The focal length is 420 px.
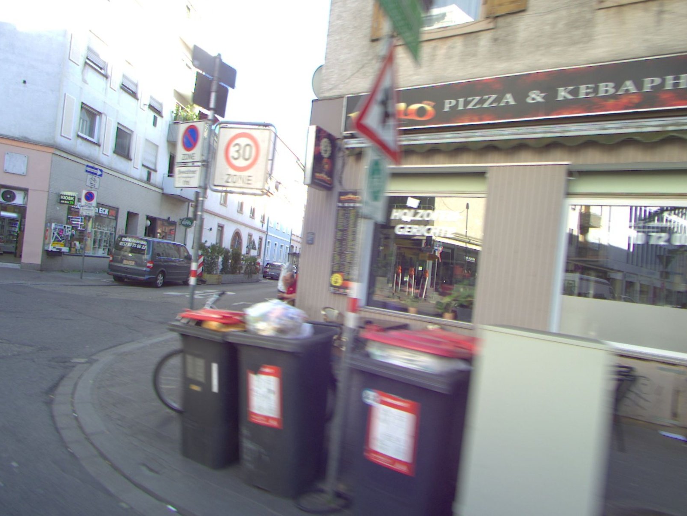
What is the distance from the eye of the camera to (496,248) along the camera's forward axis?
600 cm

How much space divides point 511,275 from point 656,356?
1.85 meters

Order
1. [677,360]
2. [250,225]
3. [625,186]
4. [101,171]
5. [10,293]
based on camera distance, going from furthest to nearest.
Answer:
1. [250,225]
2. [101,171]
3. [10,293]
4. [625,186]
5. [677,360]

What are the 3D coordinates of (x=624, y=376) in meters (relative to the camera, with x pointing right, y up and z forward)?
(3.37, -1.36, 5.14)

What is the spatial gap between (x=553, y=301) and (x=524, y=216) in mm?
1148

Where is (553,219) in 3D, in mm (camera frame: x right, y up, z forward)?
(2750, 481, 5669)

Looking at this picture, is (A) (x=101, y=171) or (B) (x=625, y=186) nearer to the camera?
(B) (x=625, y=186)

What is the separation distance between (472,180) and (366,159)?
461 centimetres

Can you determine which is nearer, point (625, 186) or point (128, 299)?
point (625, 186)

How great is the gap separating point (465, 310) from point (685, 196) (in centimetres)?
297

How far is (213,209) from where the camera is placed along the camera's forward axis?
100 ft

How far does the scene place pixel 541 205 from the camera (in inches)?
226

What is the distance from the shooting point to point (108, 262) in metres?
19.4

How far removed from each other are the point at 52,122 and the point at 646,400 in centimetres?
1911

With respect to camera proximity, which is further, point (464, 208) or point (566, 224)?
point (464, 208)

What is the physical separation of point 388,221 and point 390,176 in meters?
0.29

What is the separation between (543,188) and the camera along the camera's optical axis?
5768 mm

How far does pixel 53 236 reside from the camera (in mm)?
15773

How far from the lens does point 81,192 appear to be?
57.1 feet

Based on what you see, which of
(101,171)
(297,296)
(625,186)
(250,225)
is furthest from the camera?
(250,225)

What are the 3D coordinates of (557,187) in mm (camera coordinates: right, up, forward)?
(2802, 888, 5686)

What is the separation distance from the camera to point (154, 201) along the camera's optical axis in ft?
74.7

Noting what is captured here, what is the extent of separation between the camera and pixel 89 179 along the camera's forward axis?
15.5 meters
